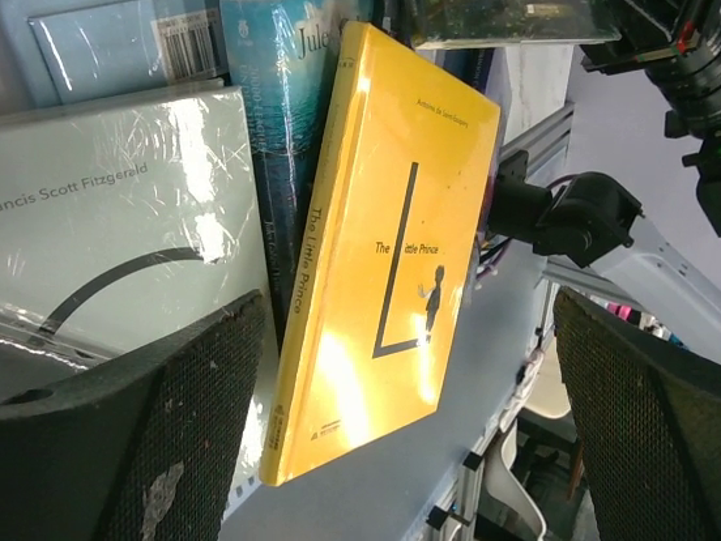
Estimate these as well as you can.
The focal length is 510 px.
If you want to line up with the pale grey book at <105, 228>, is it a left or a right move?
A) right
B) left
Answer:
B) left
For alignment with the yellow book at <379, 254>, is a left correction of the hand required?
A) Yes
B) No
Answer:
A) Yes
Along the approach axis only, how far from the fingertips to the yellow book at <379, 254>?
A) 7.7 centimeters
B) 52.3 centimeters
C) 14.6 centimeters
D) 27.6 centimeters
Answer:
A) 7.7 centimeters
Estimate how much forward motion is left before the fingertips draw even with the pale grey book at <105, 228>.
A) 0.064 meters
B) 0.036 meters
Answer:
B) 0.036 meters
